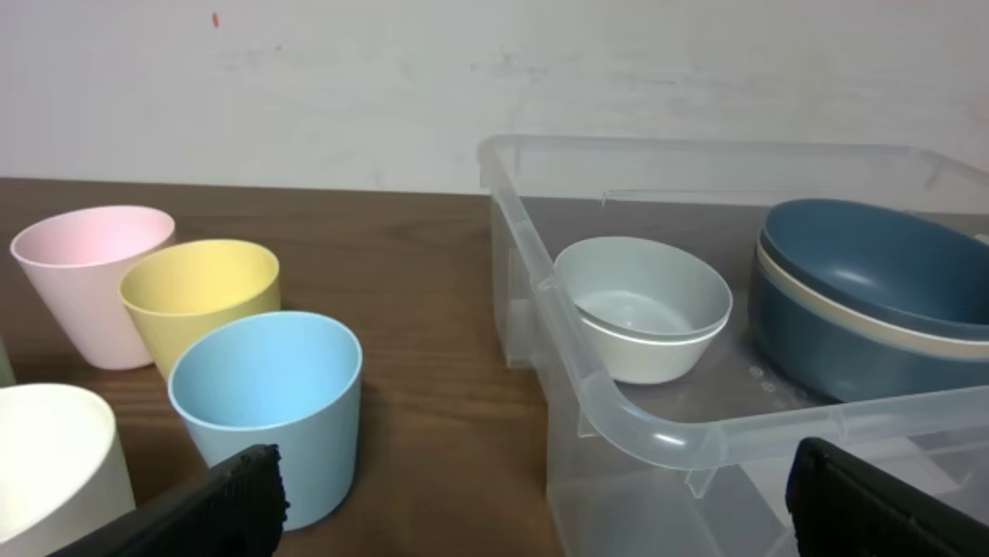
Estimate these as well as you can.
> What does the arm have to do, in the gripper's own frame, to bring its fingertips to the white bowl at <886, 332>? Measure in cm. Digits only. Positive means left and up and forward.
[-21.3, -9.0, +19.5]
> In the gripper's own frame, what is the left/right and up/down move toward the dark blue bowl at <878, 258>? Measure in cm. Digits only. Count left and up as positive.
[-28.2, -9.6]
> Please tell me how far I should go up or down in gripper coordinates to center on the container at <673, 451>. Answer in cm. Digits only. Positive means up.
-3.7
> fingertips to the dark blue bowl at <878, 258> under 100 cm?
yes
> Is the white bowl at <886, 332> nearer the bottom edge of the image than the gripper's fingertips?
no
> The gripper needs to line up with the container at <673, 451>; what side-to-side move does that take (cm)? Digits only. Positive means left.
-4.3
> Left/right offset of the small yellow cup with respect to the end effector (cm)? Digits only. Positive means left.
+19.3
